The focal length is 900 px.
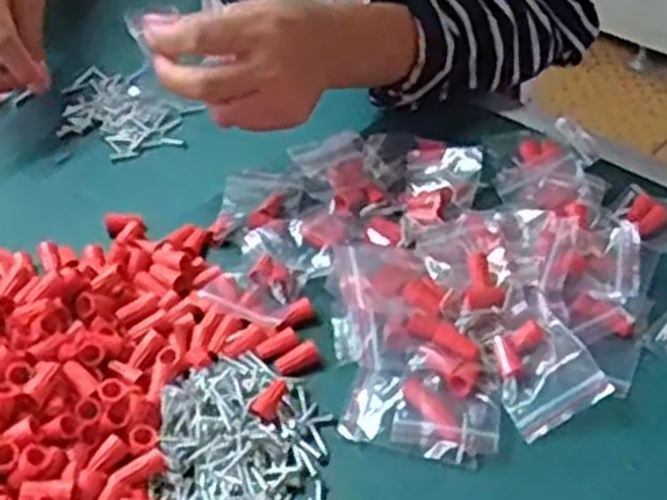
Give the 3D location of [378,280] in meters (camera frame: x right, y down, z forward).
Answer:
(0.024, 0.017, 0.491)

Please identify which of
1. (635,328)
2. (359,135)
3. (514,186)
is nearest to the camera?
(635,328)

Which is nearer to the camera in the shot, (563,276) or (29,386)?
(29,386)

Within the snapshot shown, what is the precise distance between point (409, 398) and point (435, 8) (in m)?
0.29

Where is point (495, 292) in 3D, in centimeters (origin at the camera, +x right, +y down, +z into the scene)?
(8.5, 2.3, 47.3)

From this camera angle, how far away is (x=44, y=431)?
41.5 centimetres

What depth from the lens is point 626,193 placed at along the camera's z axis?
1.815 feet

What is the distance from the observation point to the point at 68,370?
0.45 metres

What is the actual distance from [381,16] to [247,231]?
16.9cm

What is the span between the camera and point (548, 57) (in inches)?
26.79

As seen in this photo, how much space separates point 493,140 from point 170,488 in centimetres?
32.0

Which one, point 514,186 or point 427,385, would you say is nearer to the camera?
point 427,385

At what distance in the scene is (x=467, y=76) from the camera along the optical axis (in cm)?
63.4

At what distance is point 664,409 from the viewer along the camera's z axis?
43.5 cm

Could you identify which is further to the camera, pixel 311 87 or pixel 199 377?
pixel 311 87

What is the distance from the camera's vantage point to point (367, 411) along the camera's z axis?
0.44 m

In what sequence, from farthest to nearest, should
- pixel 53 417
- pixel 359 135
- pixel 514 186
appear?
1. pixel 359 135
2. pixel 514 186
3. pixel 53 417

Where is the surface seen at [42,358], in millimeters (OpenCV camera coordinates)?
(-142, 53, 448)

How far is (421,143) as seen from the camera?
595 millimetres

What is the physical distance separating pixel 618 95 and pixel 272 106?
1684 millimetres

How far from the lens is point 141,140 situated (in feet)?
2.08

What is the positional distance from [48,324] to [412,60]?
0.29 meters

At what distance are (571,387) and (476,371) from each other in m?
0.05
